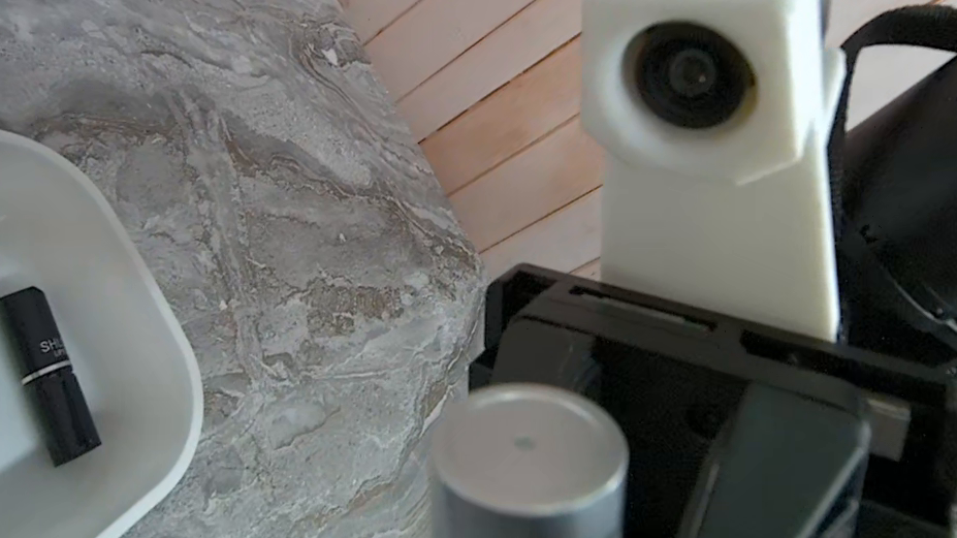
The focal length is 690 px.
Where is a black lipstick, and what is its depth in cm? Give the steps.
Pixel: (49, 375)
Edge pixels: (16, 291), (78, 456)
Span in pixels = √((78 - 16)² + (456 - 291)²) = 176 px
Actual span ≈ 7.5 cm
Distance from the camera = focal length × actual span / span in pixels = 690 × 7.5 / 176 = 29.4 cm
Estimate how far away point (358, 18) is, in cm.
74.1
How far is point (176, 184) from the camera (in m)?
0.44
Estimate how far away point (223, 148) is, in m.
0.49
